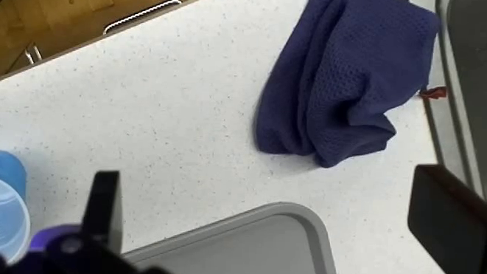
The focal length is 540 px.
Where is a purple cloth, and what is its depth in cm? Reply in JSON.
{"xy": [355, 57], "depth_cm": 49.6}
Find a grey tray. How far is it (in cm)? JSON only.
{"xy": [253, 258], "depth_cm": 62.6}
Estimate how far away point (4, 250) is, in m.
0.477
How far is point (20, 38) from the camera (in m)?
1.367
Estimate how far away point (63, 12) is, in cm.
136.5
